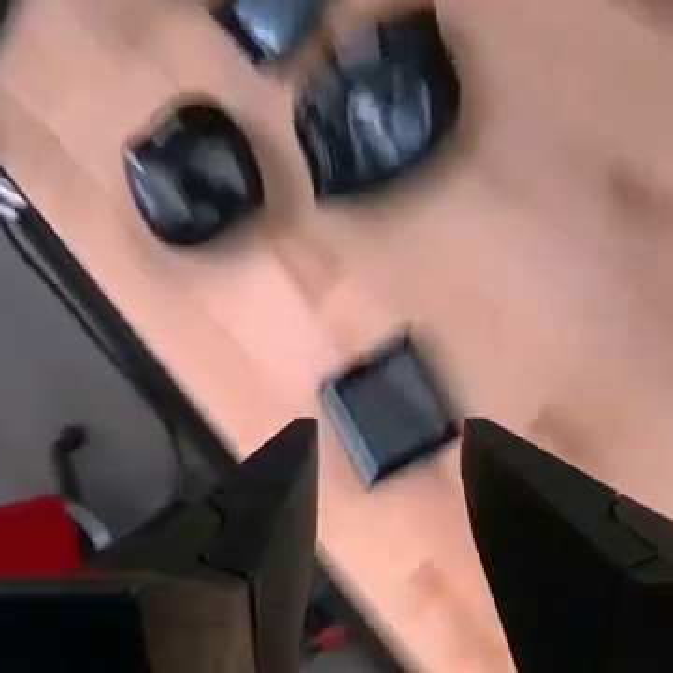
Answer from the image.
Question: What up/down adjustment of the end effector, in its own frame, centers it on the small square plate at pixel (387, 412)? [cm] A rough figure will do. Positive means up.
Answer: -9

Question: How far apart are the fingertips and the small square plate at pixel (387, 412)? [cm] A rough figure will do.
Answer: 21

